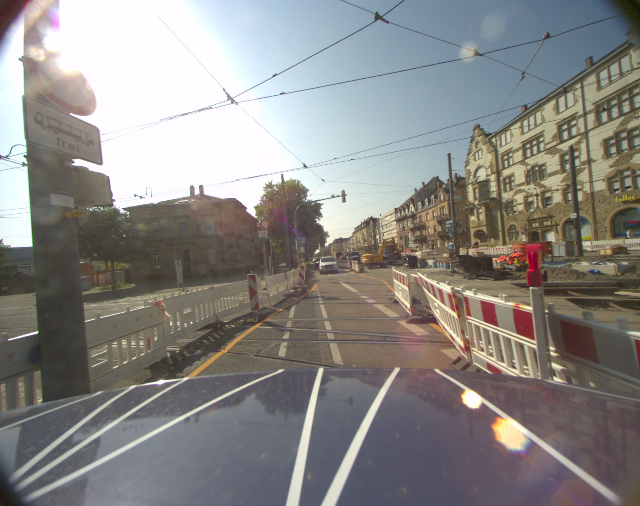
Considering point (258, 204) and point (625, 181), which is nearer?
point (625, 181)

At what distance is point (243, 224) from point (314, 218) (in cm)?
1342

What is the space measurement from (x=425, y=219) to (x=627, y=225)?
3677cm

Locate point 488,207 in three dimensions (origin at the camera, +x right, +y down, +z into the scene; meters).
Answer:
(27.18, -7.79, 36.64)

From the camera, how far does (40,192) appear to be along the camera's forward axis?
2.19 m

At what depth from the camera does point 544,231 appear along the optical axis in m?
28.8

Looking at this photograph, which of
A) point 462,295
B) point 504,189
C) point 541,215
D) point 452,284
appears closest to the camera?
point 462,295

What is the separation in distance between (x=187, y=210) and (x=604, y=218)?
4696 cm

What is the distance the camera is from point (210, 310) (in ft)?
19.4

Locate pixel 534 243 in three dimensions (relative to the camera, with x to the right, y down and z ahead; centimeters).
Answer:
(2929, -167, 3087)

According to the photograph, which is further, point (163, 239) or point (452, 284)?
point (163, 239)

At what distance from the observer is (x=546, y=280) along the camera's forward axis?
9.06 m

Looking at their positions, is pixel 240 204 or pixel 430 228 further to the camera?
pixel 430 228

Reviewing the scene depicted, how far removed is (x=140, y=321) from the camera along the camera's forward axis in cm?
351

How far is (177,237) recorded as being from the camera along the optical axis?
29.4 m

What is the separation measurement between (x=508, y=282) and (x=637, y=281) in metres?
3.37

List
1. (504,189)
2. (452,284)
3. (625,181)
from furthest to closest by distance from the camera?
1. (504,189)
2. (625,181)
3. (452,284)

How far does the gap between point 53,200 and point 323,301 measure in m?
9.28

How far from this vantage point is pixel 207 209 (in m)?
29.6

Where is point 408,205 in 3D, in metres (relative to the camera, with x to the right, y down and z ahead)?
(26.18, -15.09, 67.58)

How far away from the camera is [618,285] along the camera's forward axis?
7.76m

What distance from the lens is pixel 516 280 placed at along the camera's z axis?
1091 cm

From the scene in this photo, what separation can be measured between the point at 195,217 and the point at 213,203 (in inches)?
124
